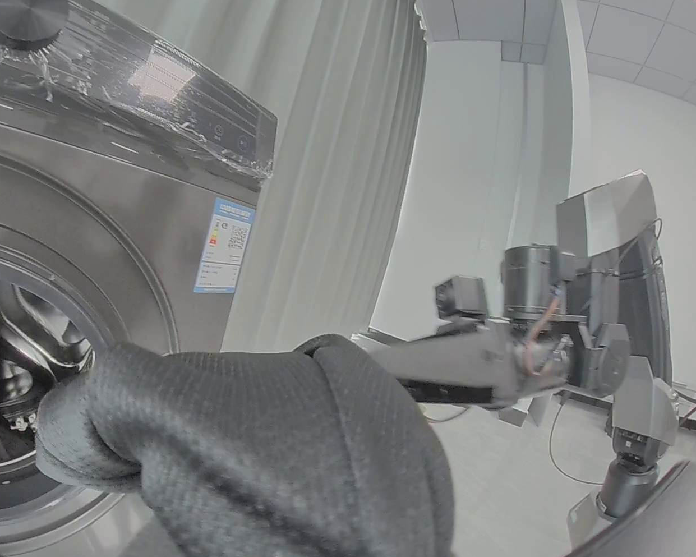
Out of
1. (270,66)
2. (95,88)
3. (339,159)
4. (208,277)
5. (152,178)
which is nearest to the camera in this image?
(95,88)

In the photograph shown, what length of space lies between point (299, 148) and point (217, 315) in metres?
0.88

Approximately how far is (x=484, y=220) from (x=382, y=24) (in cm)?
171.4

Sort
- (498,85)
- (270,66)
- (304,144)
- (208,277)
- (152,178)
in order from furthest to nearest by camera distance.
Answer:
1. (498,85)
2. (304,144)
3. (270,66)
4. (208,277)
5. (152,178)

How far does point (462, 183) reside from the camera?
7.902ft

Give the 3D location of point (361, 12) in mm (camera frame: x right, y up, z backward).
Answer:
(143, 1312, -1123)

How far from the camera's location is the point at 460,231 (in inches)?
96.29

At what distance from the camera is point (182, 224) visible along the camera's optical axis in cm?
25.1

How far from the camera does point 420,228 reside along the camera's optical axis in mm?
2511

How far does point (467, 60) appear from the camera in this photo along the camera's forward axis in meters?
2.26

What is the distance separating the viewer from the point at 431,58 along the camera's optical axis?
2.37m

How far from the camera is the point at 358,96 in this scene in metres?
1.31

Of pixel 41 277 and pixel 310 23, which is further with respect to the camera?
pixel 310 23

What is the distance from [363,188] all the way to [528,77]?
2.18m

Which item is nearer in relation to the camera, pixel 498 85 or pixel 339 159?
pixel 339 159

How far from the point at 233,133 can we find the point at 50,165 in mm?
182

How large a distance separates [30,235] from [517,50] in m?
3.35

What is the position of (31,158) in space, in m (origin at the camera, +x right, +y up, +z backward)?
(-0.214, 0.078, -0.113)

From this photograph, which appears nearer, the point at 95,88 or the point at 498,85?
the point at 95,88

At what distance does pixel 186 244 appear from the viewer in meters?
0.26

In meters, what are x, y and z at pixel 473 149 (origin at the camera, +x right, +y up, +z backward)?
(1.129, 1.073, -2.360)

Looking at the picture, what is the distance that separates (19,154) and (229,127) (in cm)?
19.9

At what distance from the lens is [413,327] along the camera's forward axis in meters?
2.58
